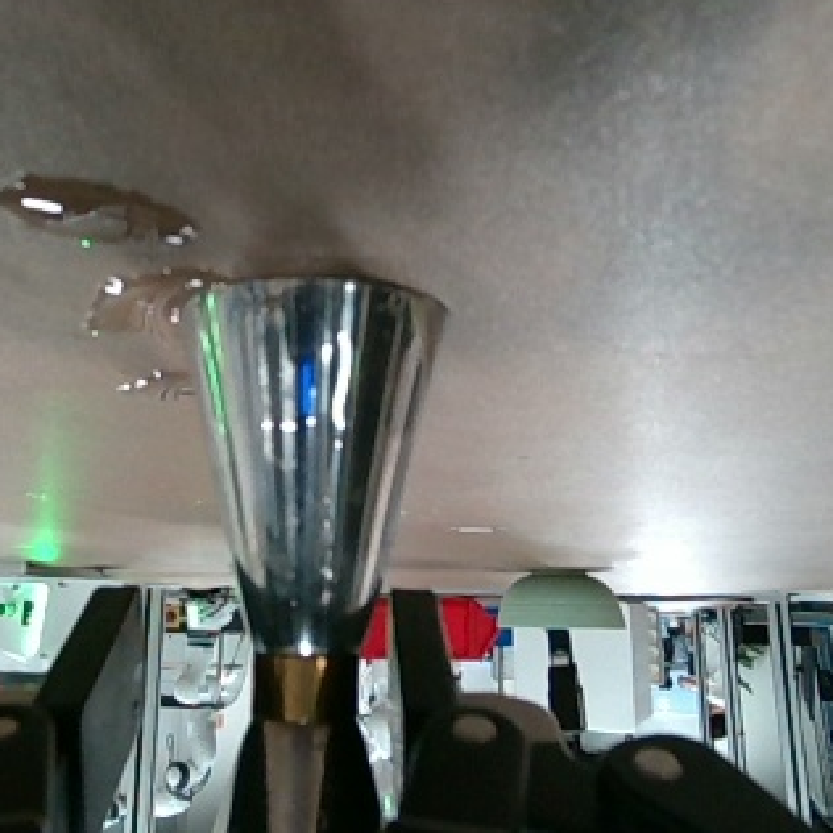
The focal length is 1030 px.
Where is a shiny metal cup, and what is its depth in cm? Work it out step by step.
Location: (312, 365)
Edges: (321, 280), (321, 655)
Size in pixels = 655 - 280 = 375 px
Real size ≈ 5.2 cm
Distance from the camera = focal length * real size / size in pixels = 1030 * 5.2 / 375 = 14.3 cm
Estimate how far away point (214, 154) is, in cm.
9.9
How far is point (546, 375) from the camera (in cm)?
19.0
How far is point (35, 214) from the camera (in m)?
0.12
